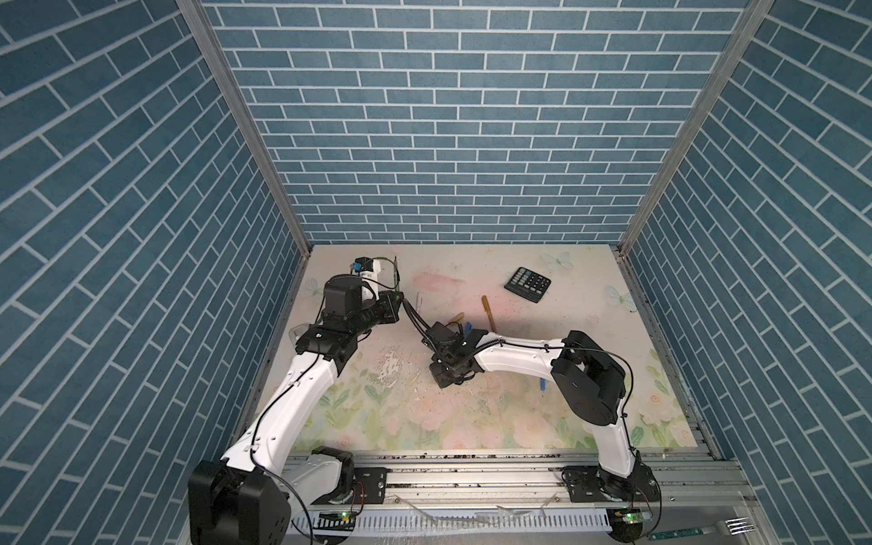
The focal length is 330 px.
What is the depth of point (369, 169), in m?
1.026
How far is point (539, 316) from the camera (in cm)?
105.0
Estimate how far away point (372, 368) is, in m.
0.940
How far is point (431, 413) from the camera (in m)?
0.861
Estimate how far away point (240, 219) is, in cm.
89.4
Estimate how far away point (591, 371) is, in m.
0.555
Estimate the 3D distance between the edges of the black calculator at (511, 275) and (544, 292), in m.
0.121
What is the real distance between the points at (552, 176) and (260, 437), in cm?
98.5
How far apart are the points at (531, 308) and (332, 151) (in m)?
0.767
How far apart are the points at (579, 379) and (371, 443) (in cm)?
55.8
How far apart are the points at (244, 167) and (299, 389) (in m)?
0.725
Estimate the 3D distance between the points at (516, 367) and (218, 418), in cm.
73.3
